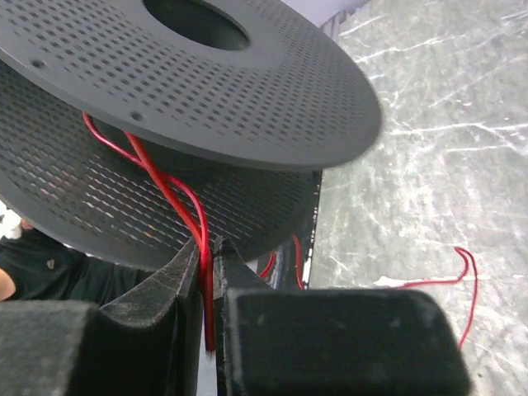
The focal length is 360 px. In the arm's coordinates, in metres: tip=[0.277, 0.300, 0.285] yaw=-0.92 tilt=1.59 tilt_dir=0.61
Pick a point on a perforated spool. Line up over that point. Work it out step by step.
Perforated spool: pixel (266, 105)
Where the gripper would land: (515, 367)
Error right in the picture ~ 0.052 m, after correcting for the viewing angle (in raw pixels, the point is left of the landing spot)
Error up in the picture ~ 0.025 m
Picture right, in the arm's axes = (cos(yaw), sin(yaw)) = (cos(-0.92), sin(-0.92)) = (0.606, -0.796)
Picture up, in the arm's axes = (-sin(yaw), cos(yaw)) = (0.796, 0.606)
Move = error right * picture right + error up * picture up = 0.052 * (0.606, -0.796) + 0.025 * (0.796, 0.606) = (0.051, -0.026) m
Target = tip + move = (0.277, 0.300) + (0.051, -0.026) = (0.328, 0.274) m
Distance to move = sqrt(0.051**2 + (-0.026)**2) = 0.057 m
Lined up already (within 0.02 m)? 0.057 >= 0.02, so no
